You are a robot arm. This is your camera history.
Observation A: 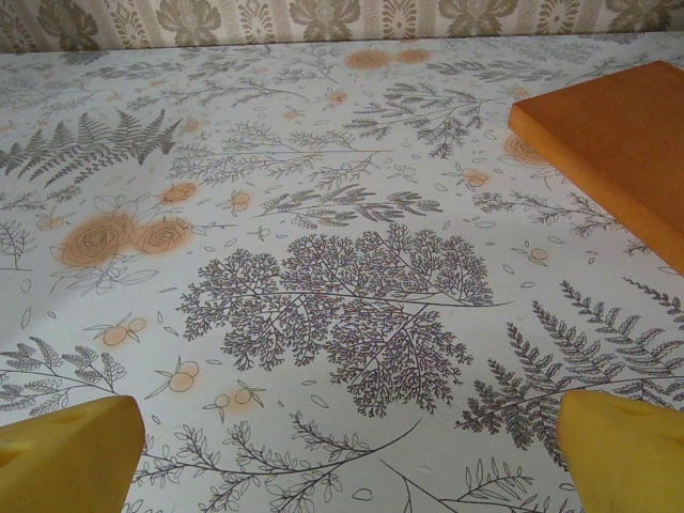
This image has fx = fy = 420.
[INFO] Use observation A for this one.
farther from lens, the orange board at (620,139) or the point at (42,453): the orange board at (620,139)
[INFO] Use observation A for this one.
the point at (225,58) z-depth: 15.9 in
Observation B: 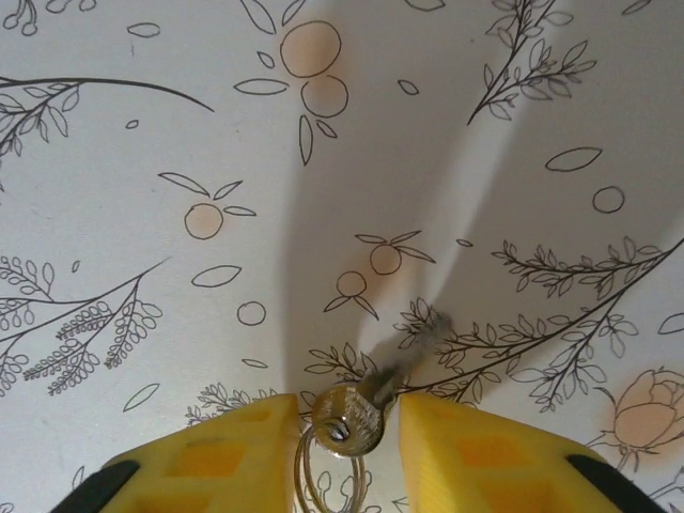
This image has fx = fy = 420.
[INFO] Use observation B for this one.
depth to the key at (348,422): 3.3 in
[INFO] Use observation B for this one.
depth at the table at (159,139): 3.5 in
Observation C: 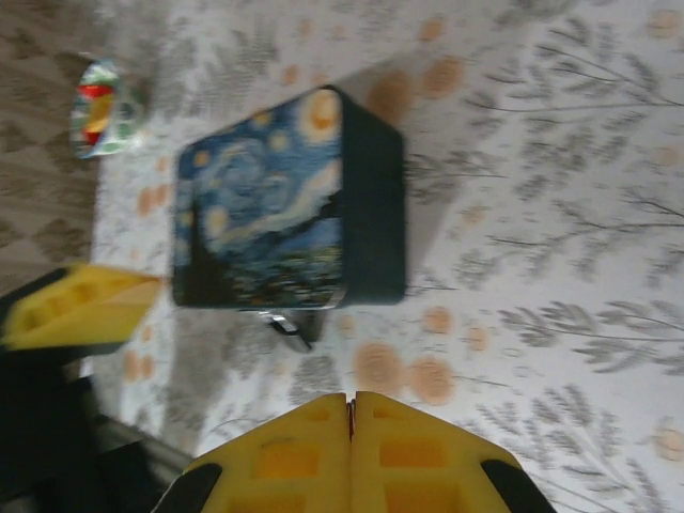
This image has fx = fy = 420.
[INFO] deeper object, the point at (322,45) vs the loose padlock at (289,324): the point at (322,45)
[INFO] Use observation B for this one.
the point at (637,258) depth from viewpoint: 3.4 in
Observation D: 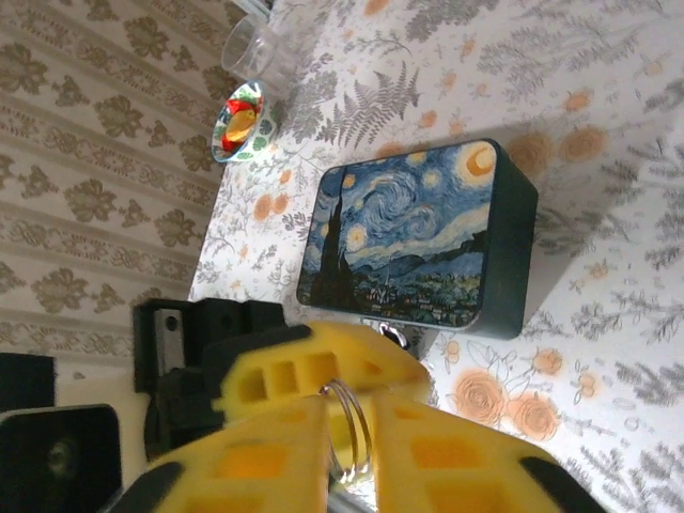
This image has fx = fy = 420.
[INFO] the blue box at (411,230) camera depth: 11.8 in
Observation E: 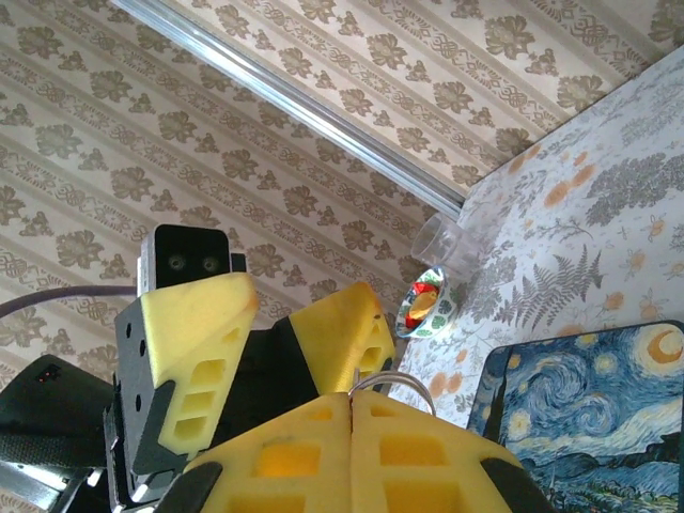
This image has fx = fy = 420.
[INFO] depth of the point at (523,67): 23.9 in
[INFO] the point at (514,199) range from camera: 26.0 in
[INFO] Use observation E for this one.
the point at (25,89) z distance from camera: 28.3 in
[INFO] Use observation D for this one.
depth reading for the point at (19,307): 22.8 in
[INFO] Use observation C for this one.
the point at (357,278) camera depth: 9.0 in
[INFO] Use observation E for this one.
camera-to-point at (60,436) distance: 8.2 in
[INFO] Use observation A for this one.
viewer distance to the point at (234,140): 12.1 in
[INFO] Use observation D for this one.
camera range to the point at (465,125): 15.2 in
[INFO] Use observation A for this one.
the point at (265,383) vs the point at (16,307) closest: the point at (265,383)
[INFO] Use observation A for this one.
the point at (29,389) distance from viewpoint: 7.5 in
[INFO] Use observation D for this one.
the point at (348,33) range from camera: 21.8 in
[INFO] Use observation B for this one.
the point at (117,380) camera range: 3.8 in
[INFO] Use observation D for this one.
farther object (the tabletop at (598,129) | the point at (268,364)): the tabletop at (598,129)
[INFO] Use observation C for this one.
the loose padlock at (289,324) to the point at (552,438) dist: 7.0 in
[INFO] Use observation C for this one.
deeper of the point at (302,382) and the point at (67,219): the point at (67,219)
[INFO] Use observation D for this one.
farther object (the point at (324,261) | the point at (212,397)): the point at (324,261)
